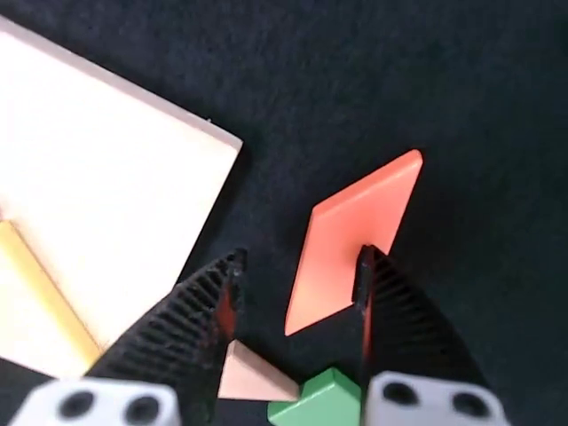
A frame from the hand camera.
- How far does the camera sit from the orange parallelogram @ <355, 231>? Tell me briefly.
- Around 5.1 in.
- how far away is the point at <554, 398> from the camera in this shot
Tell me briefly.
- The camera is 6.7 in from the point at <554, 398>.
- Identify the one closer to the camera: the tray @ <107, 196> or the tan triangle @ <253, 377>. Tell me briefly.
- The tray is closer to the camera.
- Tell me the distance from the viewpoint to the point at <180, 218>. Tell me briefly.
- Looks like 5.0 in.
